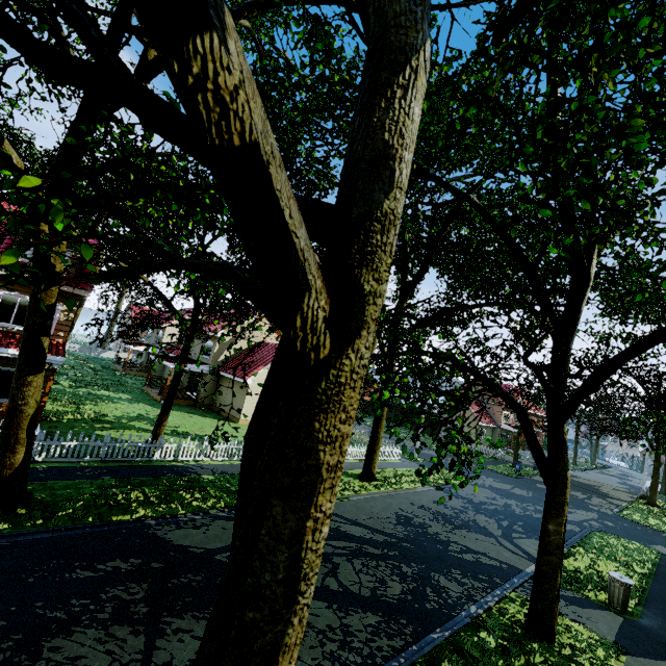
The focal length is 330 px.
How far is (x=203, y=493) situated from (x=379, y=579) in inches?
268

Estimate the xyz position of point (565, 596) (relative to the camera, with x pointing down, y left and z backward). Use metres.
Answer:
(8.66, -7.63, -10.93)

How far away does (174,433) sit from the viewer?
18734 mm

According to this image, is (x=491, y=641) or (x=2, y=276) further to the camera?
(x=491, y=641)

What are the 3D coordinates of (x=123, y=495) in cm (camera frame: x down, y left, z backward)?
(523, 674, -1070)

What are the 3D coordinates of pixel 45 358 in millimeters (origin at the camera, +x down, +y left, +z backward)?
(717, 8087, -9359)

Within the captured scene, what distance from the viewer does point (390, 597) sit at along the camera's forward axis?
349 inches

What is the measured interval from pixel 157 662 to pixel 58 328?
45.6 feet

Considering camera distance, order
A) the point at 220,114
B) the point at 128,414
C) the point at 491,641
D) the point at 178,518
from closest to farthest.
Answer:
the point at 220,114 → the point at 491,641 → the point at 178,518 → the point at 128,414

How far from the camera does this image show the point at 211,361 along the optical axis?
2823 centimetres

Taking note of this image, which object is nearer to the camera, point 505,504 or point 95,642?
point 95,642

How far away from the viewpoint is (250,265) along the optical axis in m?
16.6

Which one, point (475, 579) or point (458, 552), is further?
point (458, 552)

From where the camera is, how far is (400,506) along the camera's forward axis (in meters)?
16.0

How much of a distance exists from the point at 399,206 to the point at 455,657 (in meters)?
9.61

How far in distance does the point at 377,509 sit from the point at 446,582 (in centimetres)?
491

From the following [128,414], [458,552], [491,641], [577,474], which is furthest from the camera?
[577,474]

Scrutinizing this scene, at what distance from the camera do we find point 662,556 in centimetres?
1755

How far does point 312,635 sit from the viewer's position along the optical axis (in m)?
7.02

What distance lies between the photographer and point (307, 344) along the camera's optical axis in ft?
6.42

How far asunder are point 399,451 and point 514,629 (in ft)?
56.6

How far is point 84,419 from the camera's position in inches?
683

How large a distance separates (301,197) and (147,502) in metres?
12.0
